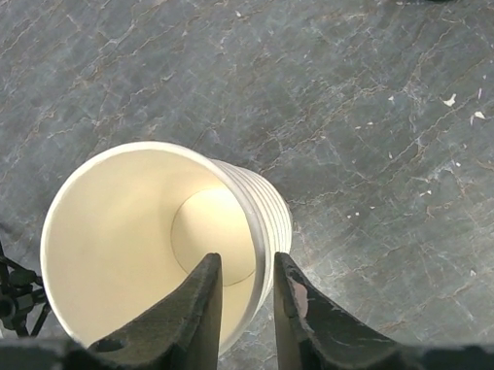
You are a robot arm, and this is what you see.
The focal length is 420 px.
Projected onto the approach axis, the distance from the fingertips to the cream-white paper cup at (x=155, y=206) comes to 5.5cm.
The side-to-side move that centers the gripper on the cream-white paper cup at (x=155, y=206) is 4.6cm to the left.
